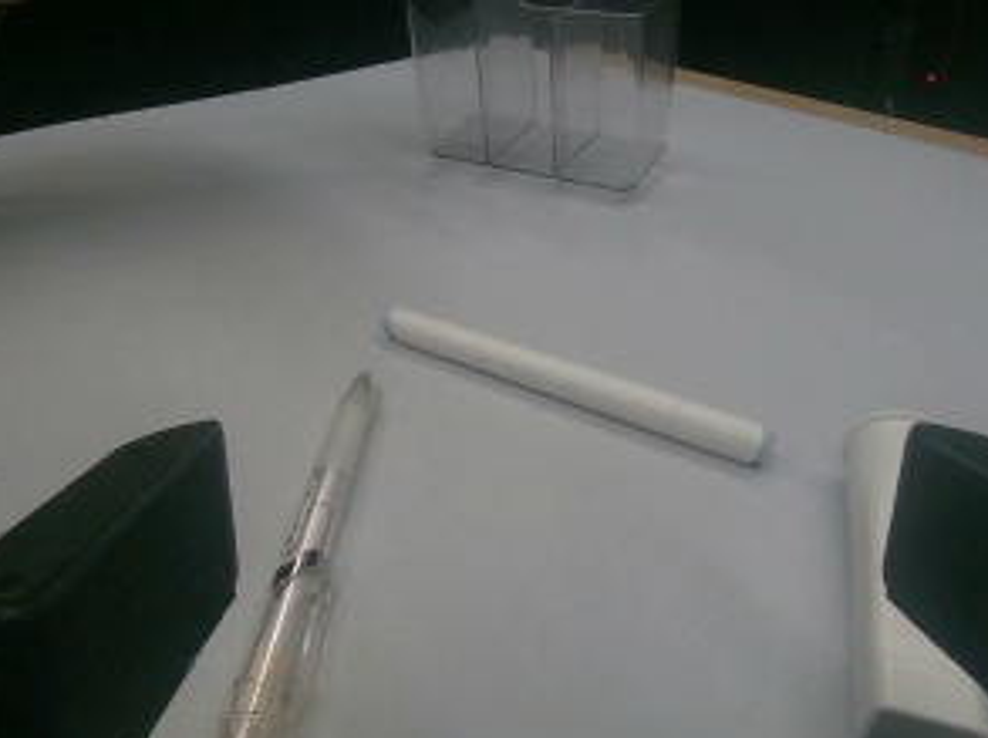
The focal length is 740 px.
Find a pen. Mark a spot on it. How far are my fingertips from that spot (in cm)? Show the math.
Where the fingertips would meet: at (536, 446), depth: about 11.2 cm
Pen: at (268, 699), depth: about 16.0 cm
Forward = object depth - fingertip depth = 16.0 - 11.2 = 4.8 cm
Right of the fingertips: about -5.5 cm
Down from the fingertips: about 5.8 cm
Total distance = sqrt(forward^2 + right^2 + down^2) = sqrt(4.8^2 + (-5.5)^2 + 5.8^2) = 9.3 cm
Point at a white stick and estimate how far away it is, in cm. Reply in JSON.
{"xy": [730, 436], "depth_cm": 21.5}
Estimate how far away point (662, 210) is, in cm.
37.2
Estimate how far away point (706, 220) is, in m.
0.360
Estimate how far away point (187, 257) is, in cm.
35.0
